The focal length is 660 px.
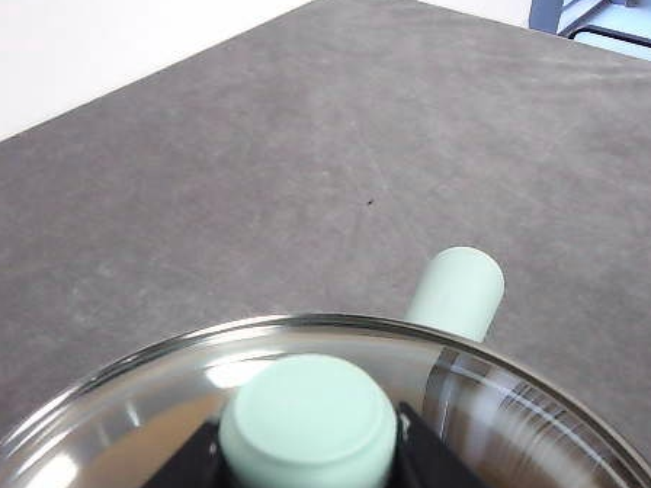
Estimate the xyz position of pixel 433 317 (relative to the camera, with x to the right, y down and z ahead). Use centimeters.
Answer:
(3.8, 2.6, 23.0)

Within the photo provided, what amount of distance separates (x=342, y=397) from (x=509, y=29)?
727 millimetres

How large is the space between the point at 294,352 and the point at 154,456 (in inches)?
1.67

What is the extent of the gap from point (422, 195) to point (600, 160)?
155 mm

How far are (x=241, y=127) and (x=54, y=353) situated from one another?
27.6cm

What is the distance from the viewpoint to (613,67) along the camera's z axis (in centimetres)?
67.5

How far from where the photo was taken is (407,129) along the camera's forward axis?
0.578 meters

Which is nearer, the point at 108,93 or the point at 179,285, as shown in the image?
the point at 179,285

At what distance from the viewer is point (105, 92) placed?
0.624 m

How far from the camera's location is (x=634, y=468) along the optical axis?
0.465 ft

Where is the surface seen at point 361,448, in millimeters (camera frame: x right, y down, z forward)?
(5, 30, 94)

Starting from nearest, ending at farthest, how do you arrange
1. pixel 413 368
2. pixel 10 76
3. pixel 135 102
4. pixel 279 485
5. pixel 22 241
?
pixel 279 485, pixel 413 368, pixel 22 241, pixel 10 76, pixel 135 102

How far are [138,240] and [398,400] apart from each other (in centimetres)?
33.0

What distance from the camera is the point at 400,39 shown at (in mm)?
730

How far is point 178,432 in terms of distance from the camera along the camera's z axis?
156 mm

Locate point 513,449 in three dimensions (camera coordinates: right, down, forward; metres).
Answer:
(0.043, 0.047, 0.149)

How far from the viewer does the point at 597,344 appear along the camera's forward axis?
1.261 ft

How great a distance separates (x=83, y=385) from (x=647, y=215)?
43.9cm

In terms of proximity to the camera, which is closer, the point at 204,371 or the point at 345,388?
the point at 345,388

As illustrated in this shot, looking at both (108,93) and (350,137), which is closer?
(350,137)

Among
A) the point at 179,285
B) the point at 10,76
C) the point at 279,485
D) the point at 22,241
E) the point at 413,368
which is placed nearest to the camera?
the point at 279,485

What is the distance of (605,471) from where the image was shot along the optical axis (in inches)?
5.62

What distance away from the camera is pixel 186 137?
1.843 feet
